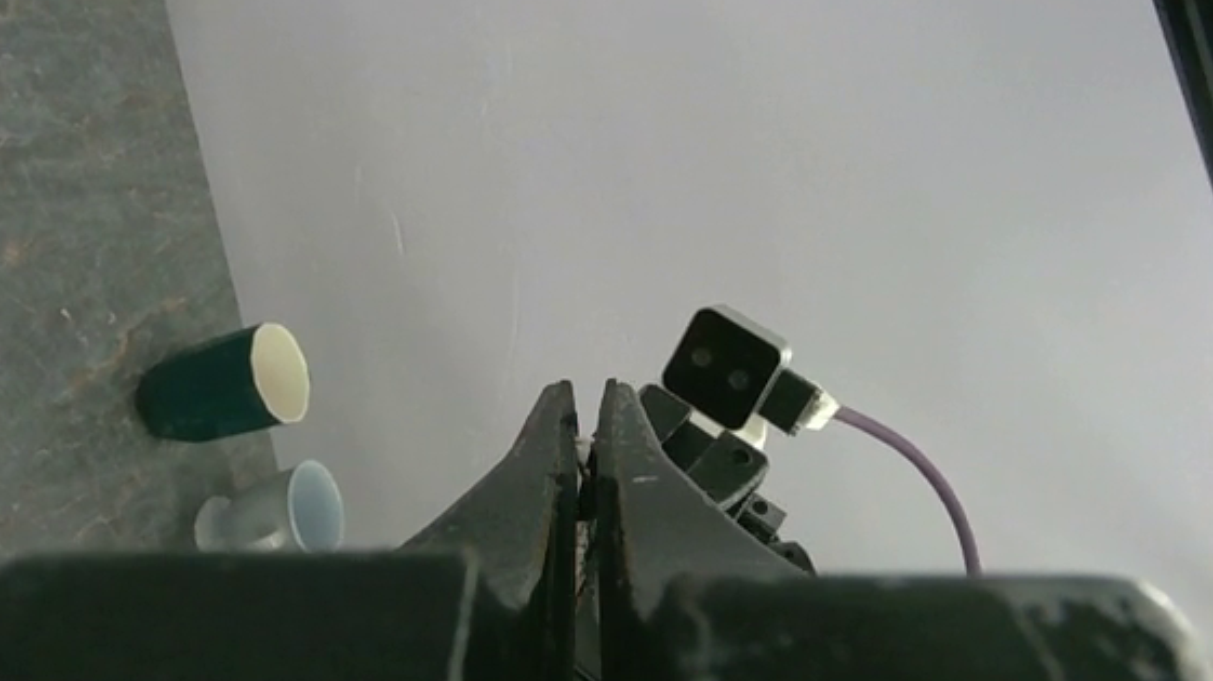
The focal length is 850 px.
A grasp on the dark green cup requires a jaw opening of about 3in.
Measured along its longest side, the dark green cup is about 5in.
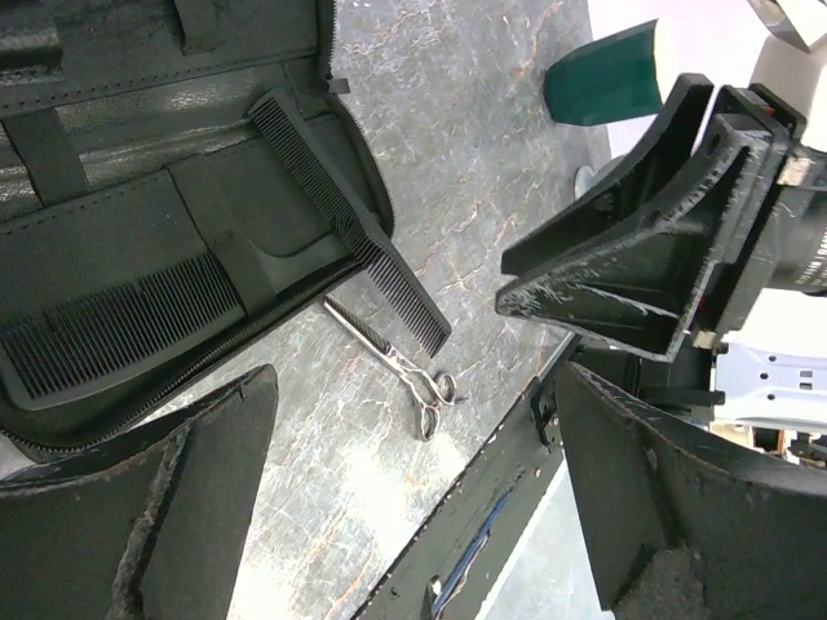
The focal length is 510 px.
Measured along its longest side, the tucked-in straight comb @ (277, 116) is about 7in.
